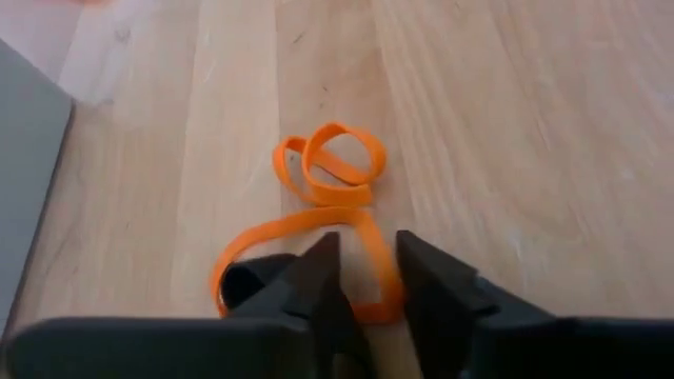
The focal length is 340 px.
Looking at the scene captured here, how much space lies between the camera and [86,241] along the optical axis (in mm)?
146

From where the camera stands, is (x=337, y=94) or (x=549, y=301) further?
(x=337, y=94)

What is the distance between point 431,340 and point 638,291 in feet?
0.191

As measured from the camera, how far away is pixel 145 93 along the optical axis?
174mm

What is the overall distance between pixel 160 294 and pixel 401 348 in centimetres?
9.0

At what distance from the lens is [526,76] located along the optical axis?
4.76 inches

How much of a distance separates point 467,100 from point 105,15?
22.9cm

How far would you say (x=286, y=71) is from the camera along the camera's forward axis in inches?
6.04

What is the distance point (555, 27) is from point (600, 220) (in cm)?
7.5

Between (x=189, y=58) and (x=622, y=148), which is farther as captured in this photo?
(x=189, y=58)

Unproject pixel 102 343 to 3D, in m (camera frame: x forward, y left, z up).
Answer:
(0.035, 0.025, -0.016)

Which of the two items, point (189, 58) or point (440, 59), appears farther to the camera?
point (189, 58)

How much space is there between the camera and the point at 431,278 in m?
0.079

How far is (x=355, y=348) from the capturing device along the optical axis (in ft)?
0.322

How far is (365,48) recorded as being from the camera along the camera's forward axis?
14.6 cm

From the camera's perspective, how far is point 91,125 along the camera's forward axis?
17.6 centimetres

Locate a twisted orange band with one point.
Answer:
[335,200]

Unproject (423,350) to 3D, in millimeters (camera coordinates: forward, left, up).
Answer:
(87, -21, -40)
